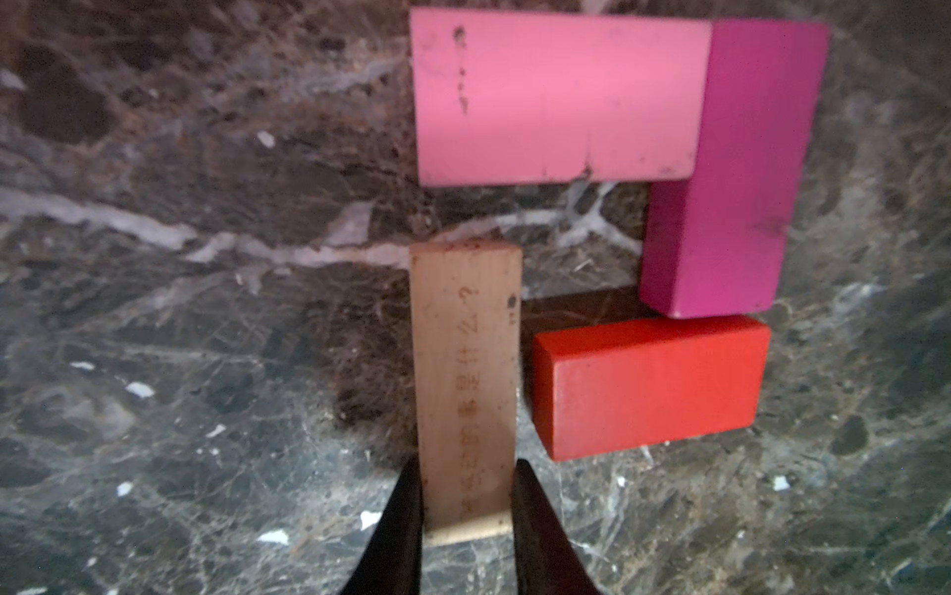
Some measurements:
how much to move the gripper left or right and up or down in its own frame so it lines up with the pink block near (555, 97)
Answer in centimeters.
To line the gripper up with the pink block near (555, 97) in its own frame, it should move 1.7 cm to the right and 9.0 cm up.
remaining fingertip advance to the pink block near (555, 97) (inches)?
The pink block near (555, 97): 0.5 in.
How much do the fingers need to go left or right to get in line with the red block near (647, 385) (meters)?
Estimate: 0.047 m to the right.
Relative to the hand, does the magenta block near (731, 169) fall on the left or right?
Right!
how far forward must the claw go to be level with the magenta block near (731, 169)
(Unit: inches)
About 0.6 in.
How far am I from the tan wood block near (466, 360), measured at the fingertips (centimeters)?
I estimate 4.0 cm.
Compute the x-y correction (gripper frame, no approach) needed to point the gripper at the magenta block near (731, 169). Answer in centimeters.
It's 6.0 cm to the right and 7.7 cm up in the gripper's frame.
